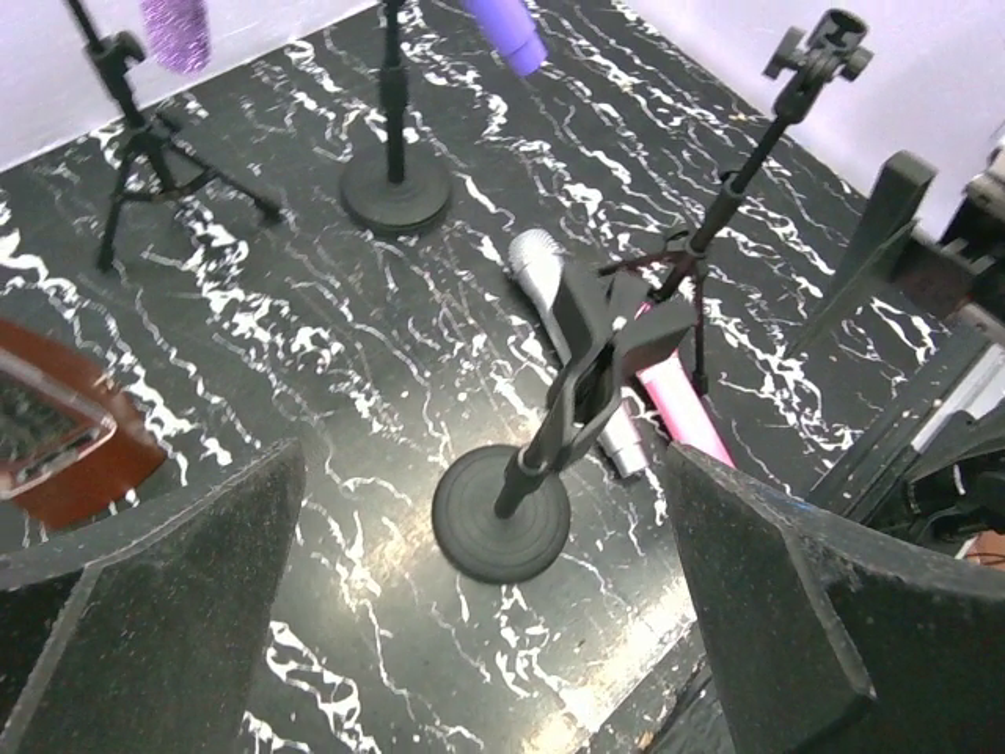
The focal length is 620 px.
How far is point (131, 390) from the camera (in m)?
0.500
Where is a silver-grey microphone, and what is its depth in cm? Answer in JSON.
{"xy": [536, 252], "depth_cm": 54.3}
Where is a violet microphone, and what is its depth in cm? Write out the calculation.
Pixel: (176, 24)
Edges: (148, 36), (208, 36)
Apparent size = 208 - 148 = 60 px
Real size: about 3.7 cm
Depth = focal length * real size / apparent size = 620 * 3.7 / 60 = 38.2 cm
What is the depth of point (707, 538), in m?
0.121
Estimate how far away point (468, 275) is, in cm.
57.9
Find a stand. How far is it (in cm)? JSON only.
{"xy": [393, 197], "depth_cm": 58.7}
